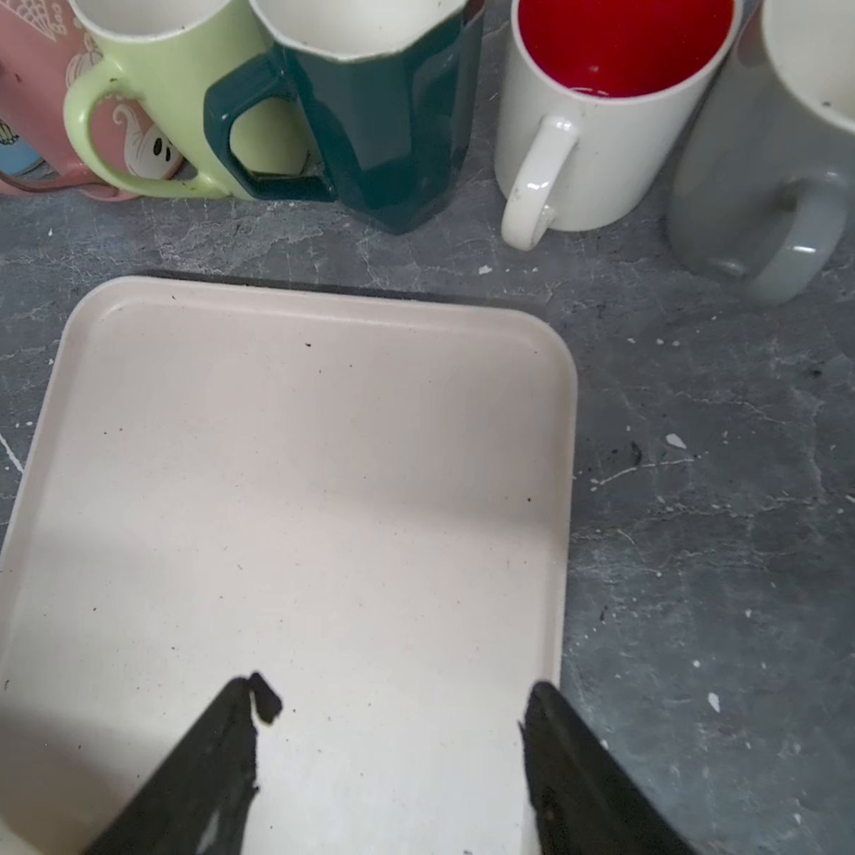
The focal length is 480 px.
Given the grey mug at (840, 147) and the pink mug at (18, 48), the object more distant from the gripper's fingertips is the pink mug.
The side of the image the grey mug at (840, 147) must move toward to reach the handle at (256, 81) is the left.
